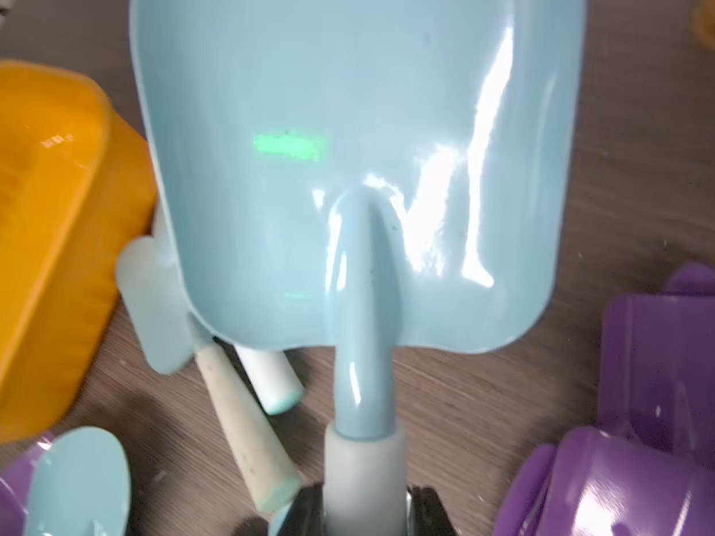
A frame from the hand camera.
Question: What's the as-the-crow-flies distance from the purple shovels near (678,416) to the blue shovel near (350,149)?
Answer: Approx. 189 millimeters.

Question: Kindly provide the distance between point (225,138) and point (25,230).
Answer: Approx. 348 millimeters.

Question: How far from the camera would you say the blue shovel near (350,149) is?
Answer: Approx. 96 millimeters.

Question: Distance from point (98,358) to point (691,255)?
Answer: Approx. 390 millimeters.

